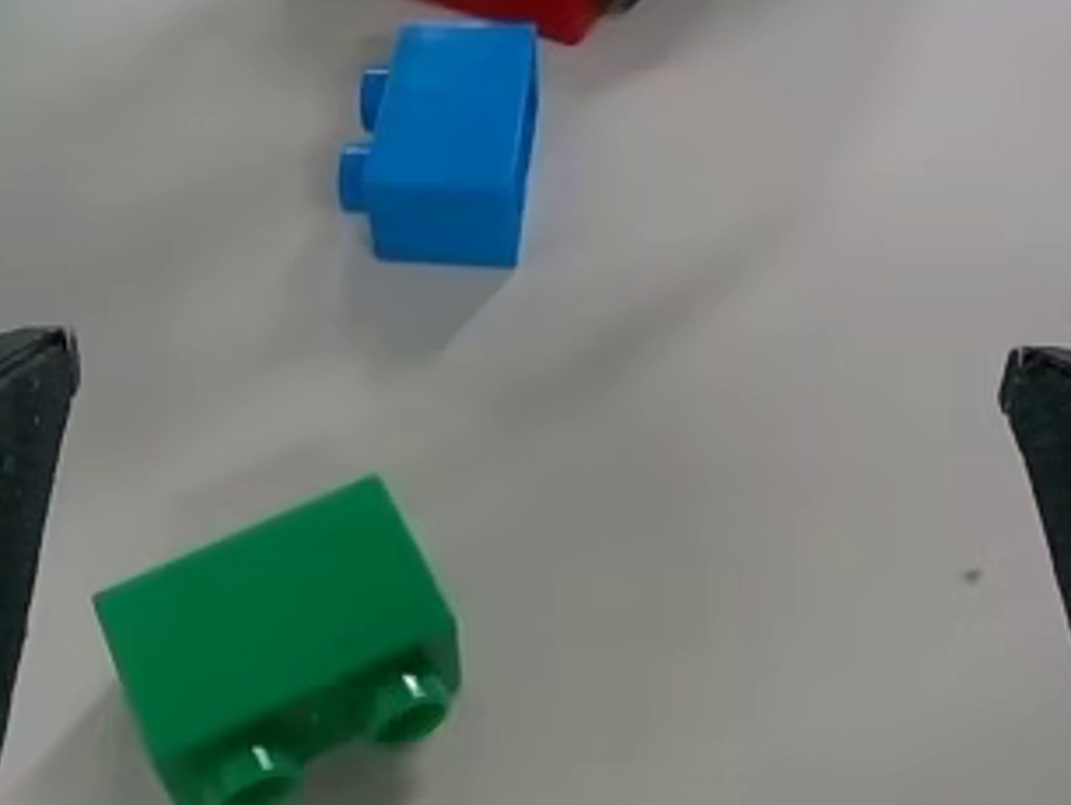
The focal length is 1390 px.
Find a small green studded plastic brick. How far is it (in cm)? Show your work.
Pixel: (274, 645)
Opposite edges: (137, 720), (439, 590)
Size in the image = √((439 − 137)² + (720 − 590)²) = 329 px
Actual size ≈ 3.1 cm
Depth = focal length × actual size / size in the image = 1390 × 3.1 / 329 = 13.1 cm
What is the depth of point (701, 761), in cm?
13.7
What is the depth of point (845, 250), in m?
0.179
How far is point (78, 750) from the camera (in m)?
0.144
